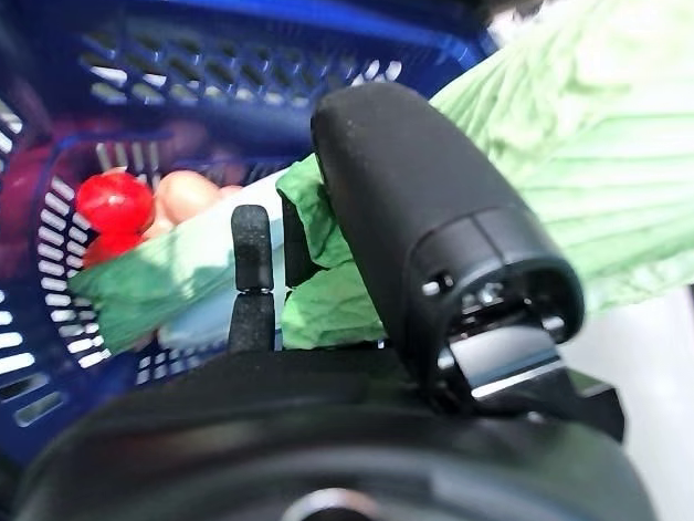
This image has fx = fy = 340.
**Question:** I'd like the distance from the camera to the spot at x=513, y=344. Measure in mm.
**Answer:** ~56 millimetres

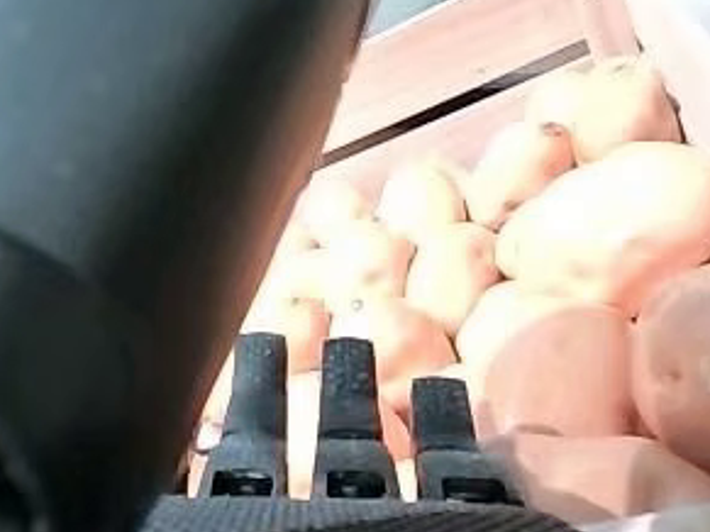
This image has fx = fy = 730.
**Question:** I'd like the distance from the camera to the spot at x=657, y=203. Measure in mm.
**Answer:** ~287 millimetres

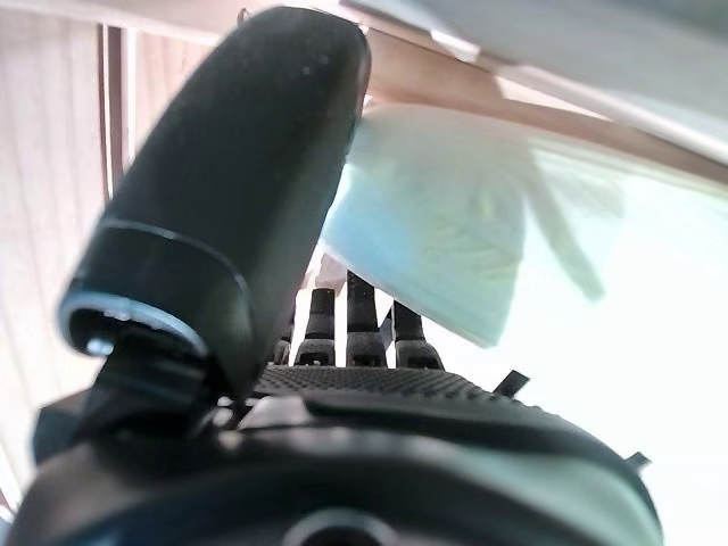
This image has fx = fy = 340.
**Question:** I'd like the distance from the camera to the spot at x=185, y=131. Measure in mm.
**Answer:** ~61 millimetres

